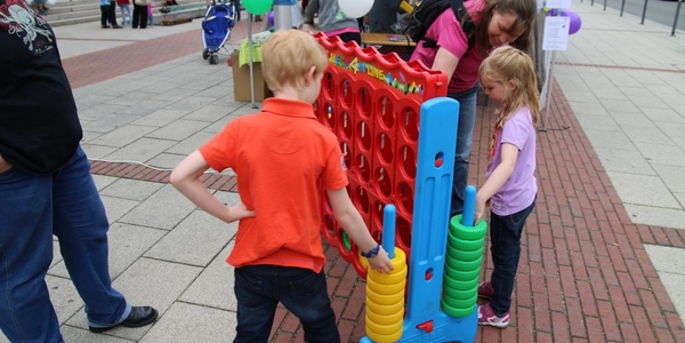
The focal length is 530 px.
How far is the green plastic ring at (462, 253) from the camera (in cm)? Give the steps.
Endpoints: (446, 252), (482, 254)
Actual span ≈ 15.6 cm
Span in the image = sqrt((482 - 446)^2 + (254 - 252)^2) = 36 px
Distance = focal length * actual span / span in the image = 530 * 15.6 / 36 = 229.7 cm
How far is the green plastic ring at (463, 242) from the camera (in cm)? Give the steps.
Endpoints: (447, 241), (483, 244)
Actual span ≈ 15.6 cm
Span in the image = sqrt((483 - 447)^2 + (244 - 241)^2) = 36 px
Distance = focal length * actual span / span in the image = 530 * 15.6 / 36 = 229.7 cm
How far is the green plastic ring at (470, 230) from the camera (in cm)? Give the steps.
Endpoints: (449, 224), (486, 232)
Actual span ≈ 16.0 cm
Span in the image = sqrt((486 - 449)^2 + (232 - 224)^2) = 38 px
Distance = focal length * actual span / span in the image = 530 * 16.0 / 38 = 223.2 cm
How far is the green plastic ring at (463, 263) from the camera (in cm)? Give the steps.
Endpoints: (445, 263), (481, 263)
Actual span ≈ 16.1 cm
Span in the image = 481 - 445 = 36 px
Distance = focal length * actual span / span in the image = 530 * 16.1 / 36 = 237.0 cm
